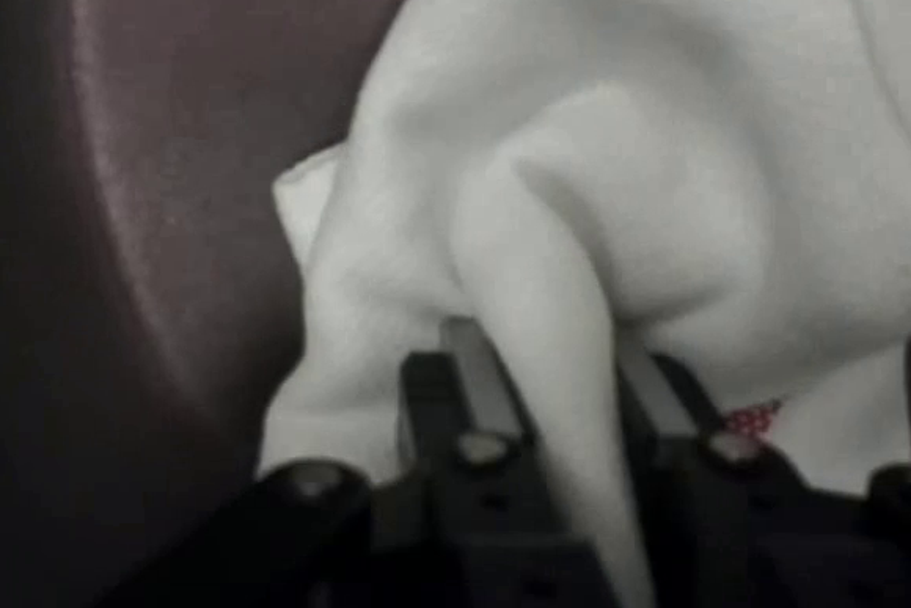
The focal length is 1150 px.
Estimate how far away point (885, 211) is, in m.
0.145
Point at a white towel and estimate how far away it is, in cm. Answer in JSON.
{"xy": [679, 113], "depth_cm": 15.3}
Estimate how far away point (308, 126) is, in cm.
18.5
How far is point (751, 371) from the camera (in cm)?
16.0
